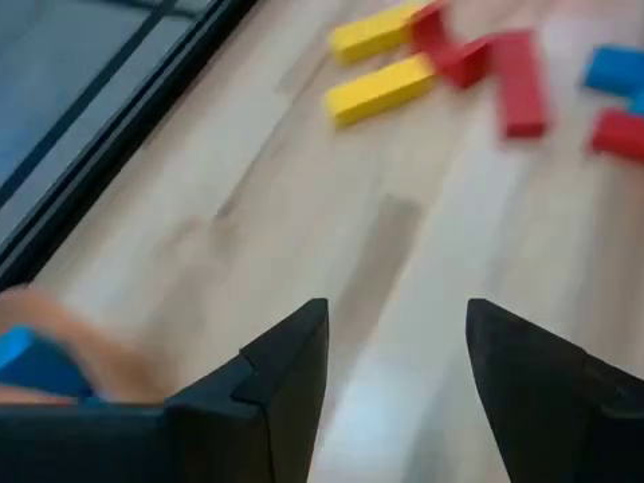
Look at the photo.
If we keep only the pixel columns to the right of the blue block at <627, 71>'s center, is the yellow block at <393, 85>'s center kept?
no
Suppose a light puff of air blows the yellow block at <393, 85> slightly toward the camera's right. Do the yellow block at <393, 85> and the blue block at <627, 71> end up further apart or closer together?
closer together
